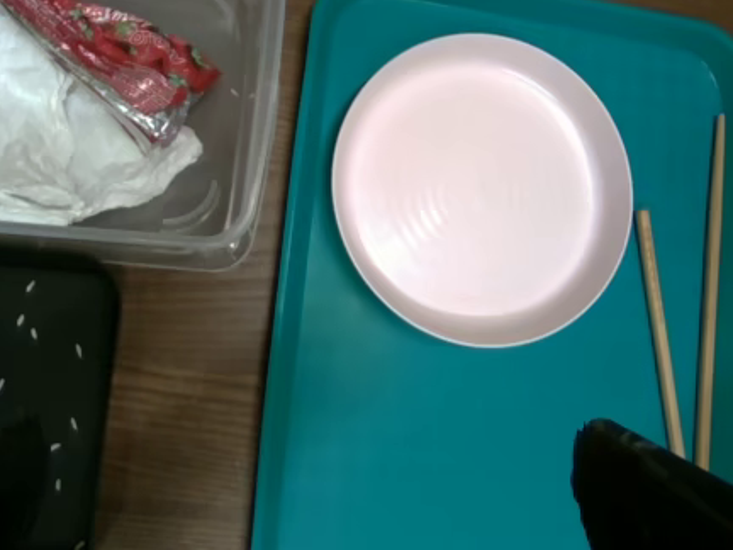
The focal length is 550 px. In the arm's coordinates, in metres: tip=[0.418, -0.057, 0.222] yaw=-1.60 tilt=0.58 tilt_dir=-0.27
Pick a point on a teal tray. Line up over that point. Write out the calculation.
Teal tray: pixel (419, 428)
Spot straight below the gripper: (249, 347)
Offset right in the picture ≈ 0.101 m
Offset up in the picture ≈ -0.047 m
Picture right, in the arm's axes = (cos(yaw), sin(yaw)) = (cos(-1.60), sin(-1.60)) = (-0.029, -1.000)
Picture up, in the arm's axes = (-sin(yaw), cos(yaw)) = (1.000, -0.029)
Move = offset right * picture right + offset up * picture up = 0.101 * (-0.029, -1.000) + (-0.047) * (1.000, -0.029) = (-0.050, -0.100) m
Target = tip + move = (0.418, -0.057) + (-0.050, -0.100) = (0.368, -0.157) m
Length of the move = sqrt((-0.050)^2 + (-0.100)^2) = 0.112 m
Already lined up (within 0.02 m)? 0.112 >= 0.02, so no
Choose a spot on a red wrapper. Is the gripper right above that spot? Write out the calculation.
Red wrapper: pixel (139, 65)
Spot straight below the gripper: (249, 347)
Offset right in the picture ≈ -0.062 m
Offset up in the picture ≈ 0.147 m
Picture right, in the arm's axes = (cos(yaw), sin(yaw)) = (cos(-1.60), sin(-1.60)) = (-0.029, -1.000)
Picture up, in the arm's axes = (-sin(yaw), cos(yaw)) = (1.000, -0.029)
Move = offset right * picture right + offset up * picture up = -0.062 * (-0.029, -1.000) + 0.147 * (1.000, -0.029) = (0.149, 0.058) m
Target = tip + move = (0.418, -0.057) + (0.149, 0.058) = (0.567, 0.001) m
Length of the move = sqrt(0.149^2 + 0.058^2) = 0.160 m
Lined up (within 0.02 m)? 0.160 >= 0.02, so no
